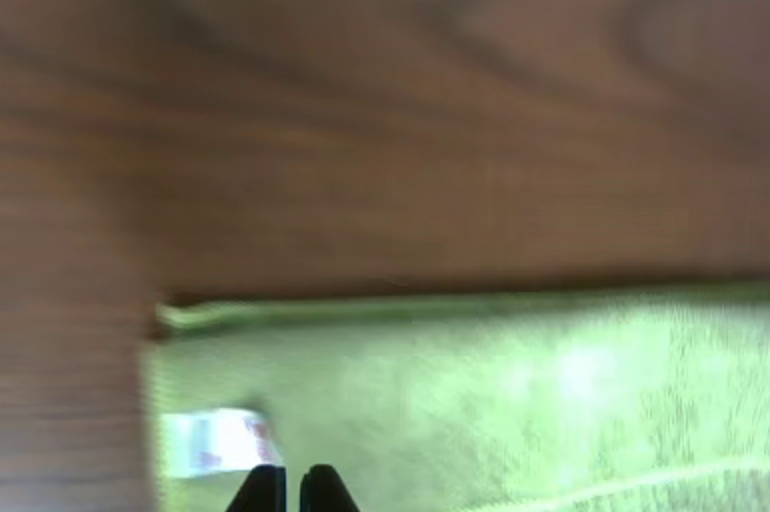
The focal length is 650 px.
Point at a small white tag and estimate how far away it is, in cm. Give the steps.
Location: (219, 439)
Endpoints: (170, 446), (269, 436)
Size in pixels = √((269 - 170)² + (446 - 436)²) = 100 px
Real size ≈ 3.5 cm
Depth = focal length × real size / size in pixels = 650 × 3.5 / 100 = 22.8 cm
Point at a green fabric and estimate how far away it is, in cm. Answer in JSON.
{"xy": [571, 437], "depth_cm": 26.8}
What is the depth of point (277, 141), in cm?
24.1
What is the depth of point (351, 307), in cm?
24.6
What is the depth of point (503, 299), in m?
0.264
